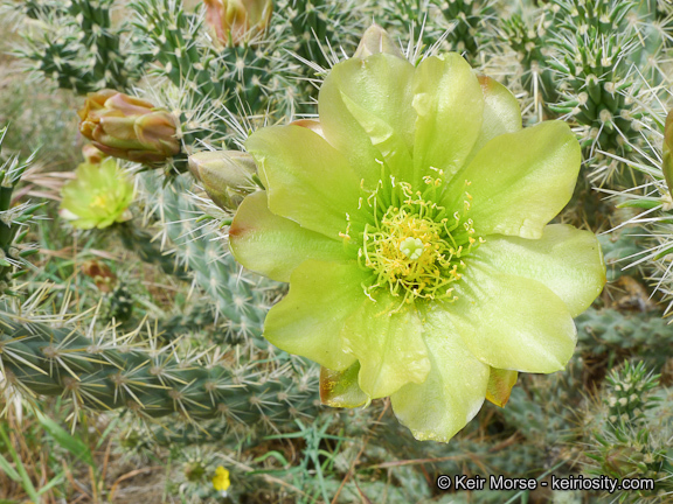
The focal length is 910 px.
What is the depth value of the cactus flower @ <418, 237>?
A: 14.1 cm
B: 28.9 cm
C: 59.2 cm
A

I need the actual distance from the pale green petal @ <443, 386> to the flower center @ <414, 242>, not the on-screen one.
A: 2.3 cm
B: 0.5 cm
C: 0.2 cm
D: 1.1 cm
A

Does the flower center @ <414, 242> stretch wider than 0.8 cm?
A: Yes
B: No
A

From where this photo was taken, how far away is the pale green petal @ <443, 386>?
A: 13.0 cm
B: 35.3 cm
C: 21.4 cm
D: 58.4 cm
A

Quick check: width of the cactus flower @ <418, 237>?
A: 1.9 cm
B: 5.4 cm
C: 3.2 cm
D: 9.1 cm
B

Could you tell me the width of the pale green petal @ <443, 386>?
1.5 cm

